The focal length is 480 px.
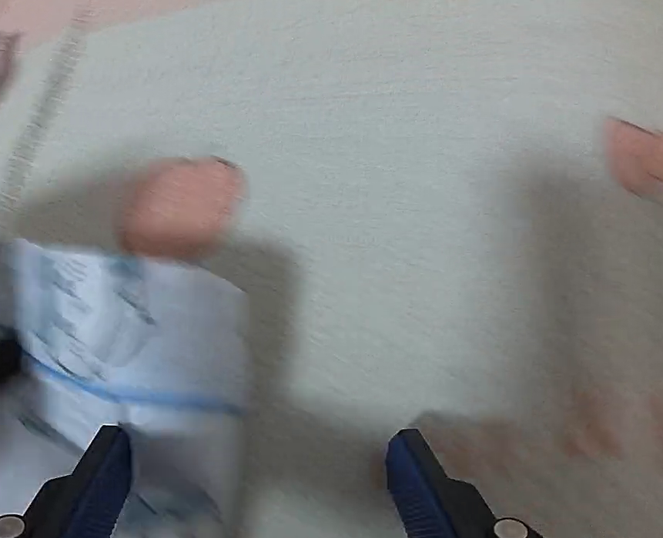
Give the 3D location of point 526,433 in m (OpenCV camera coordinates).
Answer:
(0.051, 0.040, 0.109)

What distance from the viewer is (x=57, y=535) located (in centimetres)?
6.4

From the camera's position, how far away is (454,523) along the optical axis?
0.252 feet

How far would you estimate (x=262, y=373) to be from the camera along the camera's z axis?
131 mm

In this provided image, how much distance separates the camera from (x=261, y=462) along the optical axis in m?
0.121

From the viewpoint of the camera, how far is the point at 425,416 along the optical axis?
116mm

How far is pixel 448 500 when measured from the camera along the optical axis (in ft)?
0.273

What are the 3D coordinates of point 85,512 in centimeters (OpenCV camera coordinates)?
(-4.7, 4.7, 7.5)

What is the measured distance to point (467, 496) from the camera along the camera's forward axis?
0.277 ft

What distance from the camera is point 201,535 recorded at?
0.357 ft

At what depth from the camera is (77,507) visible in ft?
0.240
